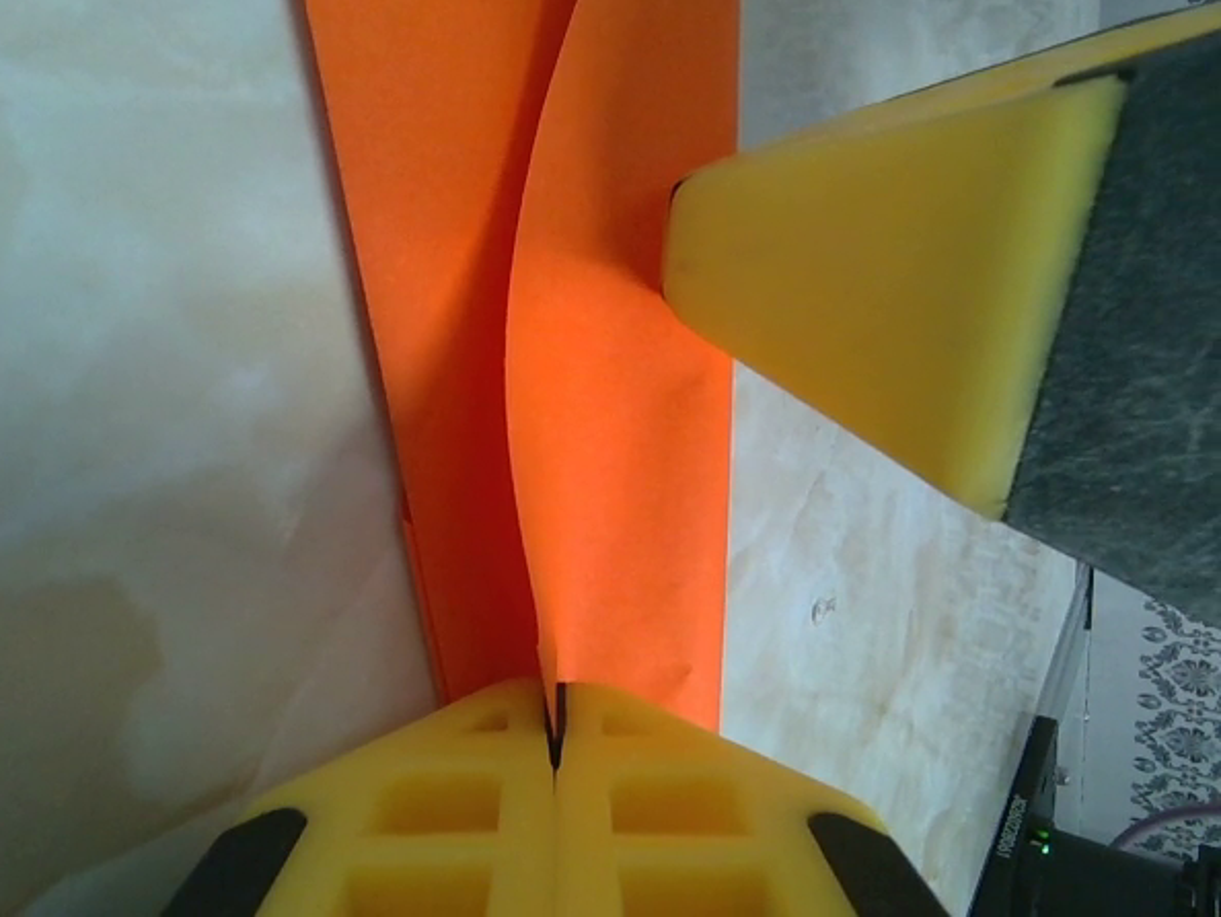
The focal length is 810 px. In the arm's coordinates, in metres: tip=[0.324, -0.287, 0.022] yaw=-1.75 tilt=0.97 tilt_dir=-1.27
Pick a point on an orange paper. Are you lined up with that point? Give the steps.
Orange paper: pixel (484, 181)
Going straight down, the gripper lands at: (507, 709)
Gap right in the image ~ -0.009 m
Gap up in the image ~ 0.060 m
Image right, in the arm's axes = (cos(yaw), sin(yaw)) = (cos(-1.75), sin(-1.75)) = (-0.178, -0.984)
Image up, in the arm's axes = (-sin(yaw), cos(yaw)) = (0.984, -0.178)
Move = gap right * image right + gap up * image up = -0.009 * (-0.178, -0.984) + 0.060 * (0.984, -0.178) = (0.061, -0.002) m
Goal = tip + move = (0.324, -0.287) + (0.061, -0.002) = (0.385, -0.289) m
Distance to move = sqrt(0.061**2 + (-0.002)**2) = 0.061 m
Lined up (within 0.02 m)? 0.061 >= 0.02, so no
